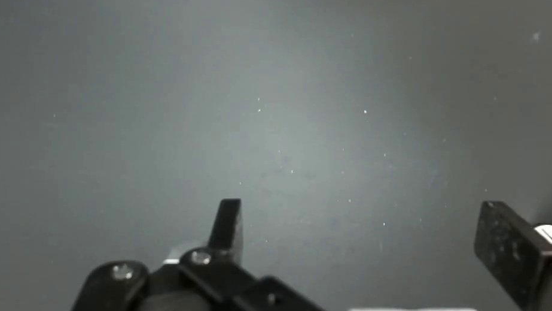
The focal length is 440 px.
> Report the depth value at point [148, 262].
approximately 589 millimetres
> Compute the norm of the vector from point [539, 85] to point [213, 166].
approximately 385 millimetres
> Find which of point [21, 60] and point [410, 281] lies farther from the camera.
point [410, 281]
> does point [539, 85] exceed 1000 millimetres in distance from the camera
no
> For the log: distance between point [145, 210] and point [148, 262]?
approximately 81 millimetres
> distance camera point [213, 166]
approximately 535 millimetres
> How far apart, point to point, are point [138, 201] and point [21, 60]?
approximately 206 millimetres
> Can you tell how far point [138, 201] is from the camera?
approximately 555 millimetres
